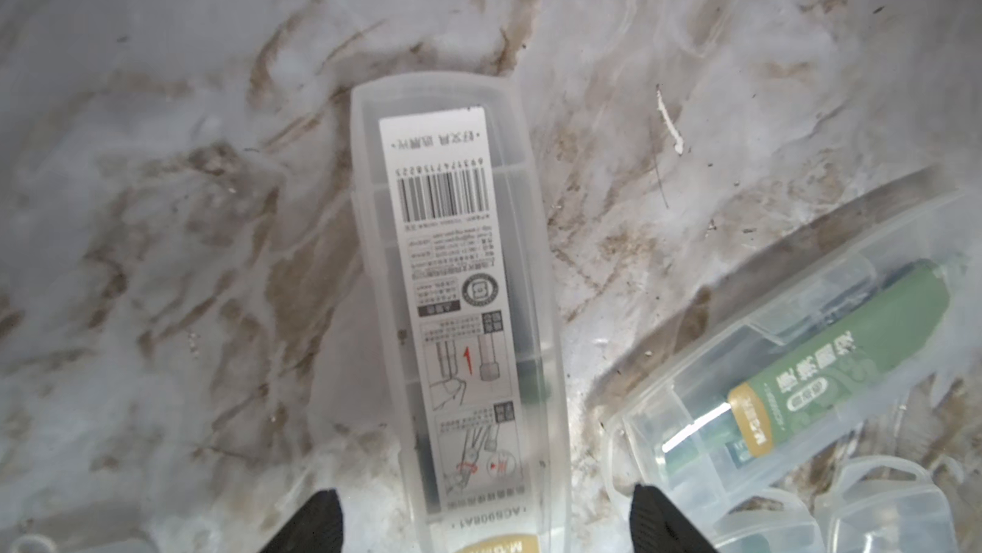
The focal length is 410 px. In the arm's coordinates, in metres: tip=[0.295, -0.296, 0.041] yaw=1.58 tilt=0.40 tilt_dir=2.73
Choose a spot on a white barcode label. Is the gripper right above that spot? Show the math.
White barcode label: pixel (450, 192)
Going straight down, the gripper lands at: (478, 462)
Gap right in the image ≈ -0.007 m
Gap up in the image ≈ 0.069 m
Image right, in the arm's axes = (cos(yaw), sin(yaw)) = (cos(1.58), sin(1.58)) = (-0.009, 1.000)
Image up, in the arm's axes = (-sin(yaw), cos(yaw)) = (-1.000, -0.009)
Move = gap right × image right + gap up × image up = -0.007 × (-0.009, 1.000) + 0.069 × (-1.000, -0.009) = (-0.069, -0.008) m
Target = tip + move = (0.295, -0.296) + (-0.069, -0.008) = (0.226, -0.304) m
Distance to move = √((-0.069)² + (-0.008)²) = 0.069 m
Lined up (within 0.02 m)? 0.069 ≥ 0.02, so no
